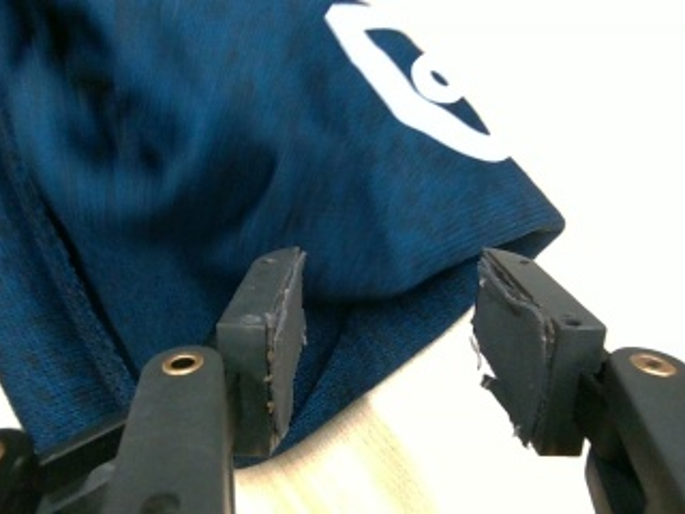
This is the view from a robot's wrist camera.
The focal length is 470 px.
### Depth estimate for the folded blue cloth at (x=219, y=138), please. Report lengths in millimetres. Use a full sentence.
The z-distance from the camera to the folded blue cloth at (x=219, y=138) is 176 mm.

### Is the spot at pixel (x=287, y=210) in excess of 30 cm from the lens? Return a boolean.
false

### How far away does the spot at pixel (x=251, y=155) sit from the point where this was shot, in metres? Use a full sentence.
The estimated depth of the spot at pixel (x=251, y=155) from the camera is 0.179 m.

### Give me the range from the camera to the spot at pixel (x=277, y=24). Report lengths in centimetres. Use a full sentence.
From the lens, the spot at pixel (x=277, y=24) is about 19.8 cm away.

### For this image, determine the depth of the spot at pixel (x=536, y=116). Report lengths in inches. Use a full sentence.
From the viewpoint of this photo, the spot at pixel (x=536, y=116) is 8.9 in away.

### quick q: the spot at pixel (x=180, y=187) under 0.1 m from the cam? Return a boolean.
false

